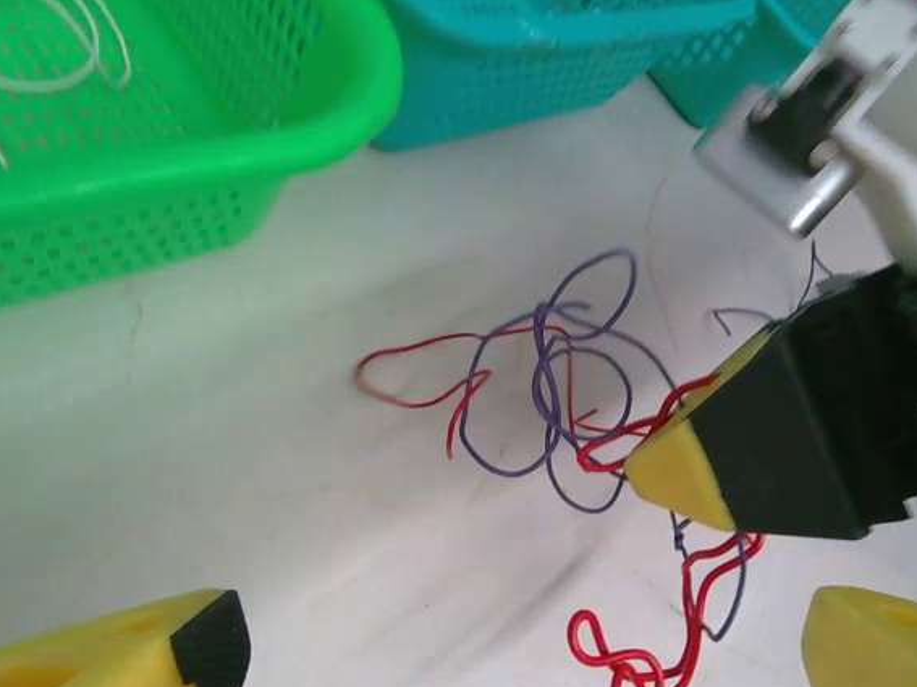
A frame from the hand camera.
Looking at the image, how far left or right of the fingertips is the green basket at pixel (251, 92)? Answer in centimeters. 11.4 cm to the left
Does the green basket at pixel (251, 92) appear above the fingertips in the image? yes
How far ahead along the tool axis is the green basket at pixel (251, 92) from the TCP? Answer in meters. 0.222 m
